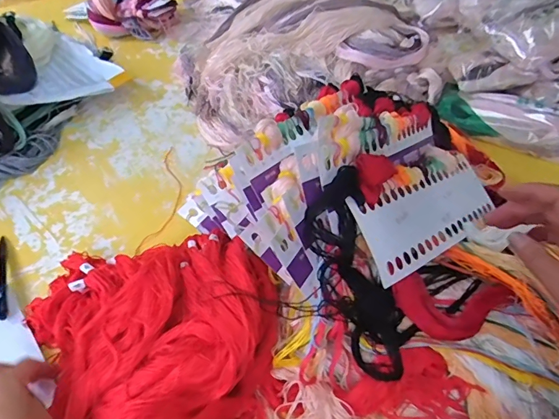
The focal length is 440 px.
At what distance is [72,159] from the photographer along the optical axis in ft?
2.183

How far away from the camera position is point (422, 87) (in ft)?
2.574

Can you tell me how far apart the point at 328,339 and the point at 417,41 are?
0.635m

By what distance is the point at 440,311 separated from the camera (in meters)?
0.425

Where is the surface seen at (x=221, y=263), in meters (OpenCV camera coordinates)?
(-0.060, 0.056, 0.460)

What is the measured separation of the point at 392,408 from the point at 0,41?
2.451 feet

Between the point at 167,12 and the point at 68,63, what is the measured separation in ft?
0.835

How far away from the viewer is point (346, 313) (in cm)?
40.4

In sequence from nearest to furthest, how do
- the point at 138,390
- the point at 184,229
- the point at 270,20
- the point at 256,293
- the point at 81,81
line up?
the point at 138,390
the point at 256,293
the point at 184,229
the point at 81,81
the point at 270,20

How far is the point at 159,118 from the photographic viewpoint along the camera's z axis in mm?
749

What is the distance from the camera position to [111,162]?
2.195ft

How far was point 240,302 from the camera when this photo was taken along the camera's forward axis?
0.410 meters

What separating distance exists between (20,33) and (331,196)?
686 millimetres

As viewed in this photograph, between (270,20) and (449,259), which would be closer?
(449,259)

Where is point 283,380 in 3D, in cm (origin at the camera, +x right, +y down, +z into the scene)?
(0.4, 16.7, 43.3)

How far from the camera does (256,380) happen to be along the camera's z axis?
0.443 metres

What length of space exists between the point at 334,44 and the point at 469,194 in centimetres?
40.8

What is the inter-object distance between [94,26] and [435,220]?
794 millimetres

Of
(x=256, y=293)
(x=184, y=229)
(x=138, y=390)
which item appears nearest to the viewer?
(x=138, y=390)

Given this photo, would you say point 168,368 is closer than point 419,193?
Yes

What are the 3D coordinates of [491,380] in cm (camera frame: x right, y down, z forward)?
(19.1, 15.4, 40.0)

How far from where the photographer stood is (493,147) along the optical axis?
0.744 metres

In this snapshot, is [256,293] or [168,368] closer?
[168,368]
